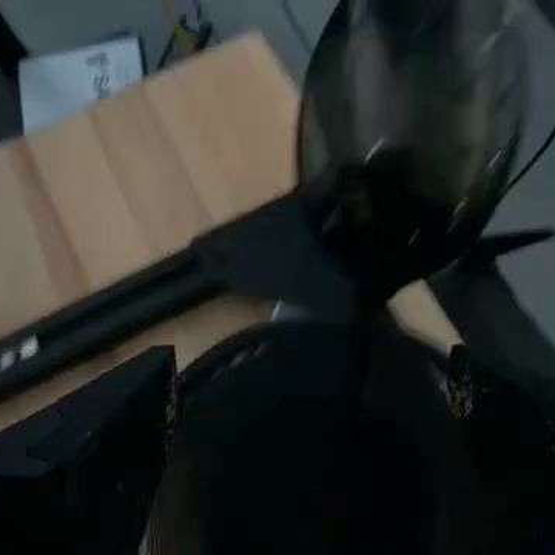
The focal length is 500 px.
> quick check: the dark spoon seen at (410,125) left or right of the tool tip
Right.
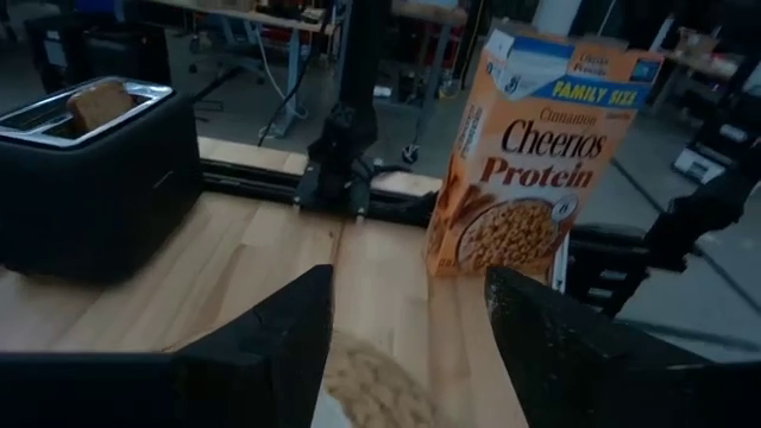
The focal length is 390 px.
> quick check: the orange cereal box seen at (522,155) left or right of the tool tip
Right.
